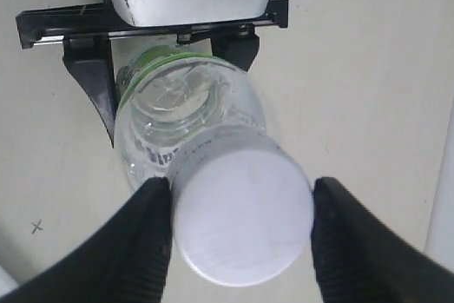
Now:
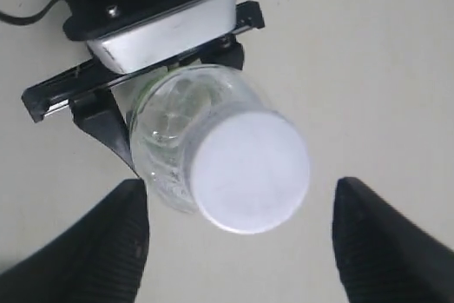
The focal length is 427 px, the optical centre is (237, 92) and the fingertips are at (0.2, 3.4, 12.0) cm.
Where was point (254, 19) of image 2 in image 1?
[279, 16]
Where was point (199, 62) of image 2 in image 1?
[209, 47]
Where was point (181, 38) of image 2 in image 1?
[205, 8]
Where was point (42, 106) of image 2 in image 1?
[35, 34]
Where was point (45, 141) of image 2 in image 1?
[24, 71]
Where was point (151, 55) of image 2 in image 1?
[167, 15]
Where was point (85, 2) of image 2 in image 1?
out of view
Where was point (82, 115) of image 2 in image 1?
[73, 56]
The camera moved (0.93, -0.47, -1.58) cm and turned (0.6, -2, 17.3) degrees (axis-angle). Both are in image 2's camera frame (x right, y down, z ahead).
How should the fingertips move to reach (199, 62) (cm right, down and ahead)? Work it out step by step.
Same point in image 1: (209, 47)
Lens distortion: small
Without the rotation = (209, 47) rotated by (-0.6, 2, -17.3) degrees = (212, 60)
Shift in x = 212 - 199 = 13 px
Pixels from centre = 212 - 237 = -25 px
Depth = (focal length * move right - pixels from centre * move ahead) / shift = (427 * 0.93 - (-25) * (-1.58)) / 13 = (397.11 - 39.5) / 13 = 357.61 / 13 = 27.5 cm
Right of the camera = (x - centre x) * depth / focal length = (199 - 237) * 27.5 / 427 = -2.4 cm
Down from the camera = (y - centre y) * depth / focal length = (62 - 92) * 27.5 / 427 = -1.9 cm
From the fingertips = (right, down, depth) - fingertips = (-2.4, -1.9, 27.5) - (0.2, 3.4, 12.0) = (-2.6, -5.3, 15.5) cm
Between the fingers? no
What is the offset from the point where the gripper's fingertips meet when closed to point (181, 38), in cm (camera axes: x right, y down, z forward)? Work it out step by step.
Same point in image 1: (205, 8)
Lens distortion: small
Without the rotation = (205, 8) rotated by (-0.6, 2, -17.3) degrees = (197, 24)
Shift in x = 197 - 181 = 16 px
Pixels from centre = 197 - 237 = -40 px
Depth = (focal length * move right - pixels from centre * move ahead) / shift = (427 * 0.93 - (-40) * (-1.58)) / 16 = (397.11 - 63.2) / 16 = 333.91 / 16 = 20.9 cm
Right of the camera = (x - centre x) * depth / focal length = (181 - 237) * 20.9 / 427 = -2.7 cm
Down from the camera = (y - centre y) * depth / focal length = (38 - 92) * 20.9 / 427 = -2.6 cm
From the fingertips = (right, down, depth) - fingertips = (-2.7, -2.6, 20.9) - (0.2, 3.4, 12.0) = (-2.9, -6.0, 8.9) cm
Between the fingers? no
